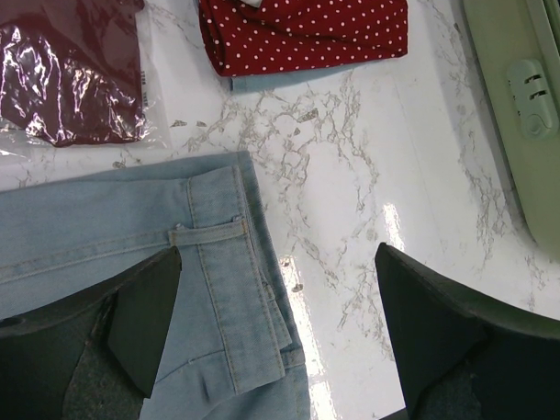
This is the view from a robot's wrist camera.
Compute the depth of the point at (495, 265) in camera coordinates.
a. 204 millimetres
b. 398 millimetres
b

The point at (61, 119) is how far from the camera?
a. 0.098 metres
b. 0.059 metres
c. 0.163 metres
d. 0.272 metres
d

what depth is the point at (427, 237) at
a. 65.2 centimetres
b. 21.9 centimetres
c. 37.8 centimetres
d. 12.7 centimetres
c

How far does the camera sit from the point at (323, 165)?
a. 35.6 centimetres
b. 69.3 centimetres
a

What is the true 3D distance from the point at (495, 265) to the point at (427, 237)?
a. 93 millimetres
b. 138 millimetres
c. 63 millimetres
a

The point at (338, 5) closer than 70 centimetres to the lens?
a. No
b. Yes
b

